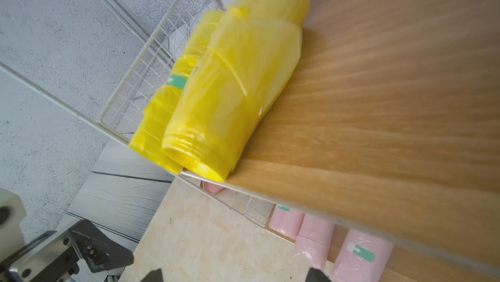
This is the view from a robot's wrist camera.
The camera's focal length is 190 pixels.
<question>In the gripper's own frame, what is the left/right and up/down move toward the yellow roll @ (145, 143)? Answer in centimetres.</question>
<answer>6.7 cm to the left; 4.1 cm up</answer>
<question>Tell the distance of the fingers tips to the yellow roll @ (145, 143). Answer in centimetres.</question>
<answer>Around 10.3 cm</answer>
